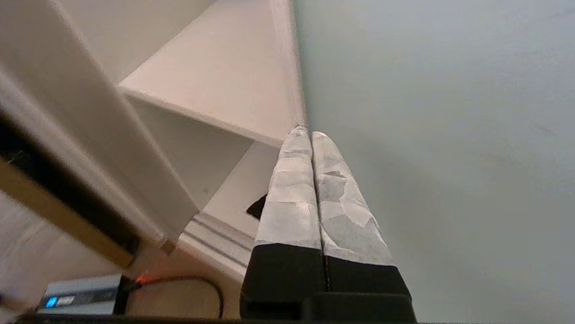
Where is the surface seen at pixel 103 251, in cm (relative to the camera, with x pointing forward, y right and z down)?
(82.8, -49.6, 24.0)

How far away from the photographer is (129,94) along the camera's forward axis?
543mm

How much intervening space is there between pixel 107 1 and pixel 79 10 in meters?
0.051

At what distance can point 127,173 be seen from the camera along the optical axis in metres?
0.672

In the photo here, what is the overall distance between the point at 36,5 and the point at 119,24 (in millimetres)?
119

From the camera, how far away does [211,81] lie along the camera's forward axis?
508mm

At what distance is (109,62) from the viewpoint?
1.771 ft

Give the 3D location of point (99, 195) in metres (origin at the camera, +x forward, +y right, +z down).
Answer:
(0.764, -0.468, 0.083)

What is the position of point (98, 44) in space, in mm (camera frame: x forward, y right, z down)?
(515, -320, -199)

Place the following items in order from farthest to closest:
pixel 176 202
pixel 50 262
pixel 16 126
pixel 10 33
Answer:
pixel 50 262
pixel 176 202
pixel 16 126
pixel 10 33

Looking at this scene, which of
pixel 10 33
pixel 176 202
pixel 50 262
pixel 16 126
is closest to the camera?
pixel 10 33

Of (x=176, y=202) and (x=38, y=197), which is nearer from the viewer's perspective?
(x=38, y=197)

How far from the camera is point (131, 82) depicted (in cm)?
54.4

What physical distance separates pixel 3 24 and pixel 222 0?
416 mm

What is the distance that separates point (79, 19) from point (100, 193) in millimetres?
422

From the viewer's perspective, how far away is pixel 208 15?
2.172 ft

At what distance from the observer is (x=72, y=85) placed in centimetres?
51.6

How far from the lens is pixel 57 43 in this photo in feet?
1.565

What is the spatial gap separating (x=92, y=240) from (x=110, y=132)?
1.148 ft

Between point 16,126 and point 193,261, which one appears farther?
point 193,261

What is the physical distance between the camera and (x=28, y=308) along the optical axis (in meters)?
0.883

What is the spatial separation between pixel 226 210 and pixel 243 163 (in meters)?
0.168

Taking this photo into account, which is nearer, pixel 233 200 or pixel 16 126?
pixel 16 126
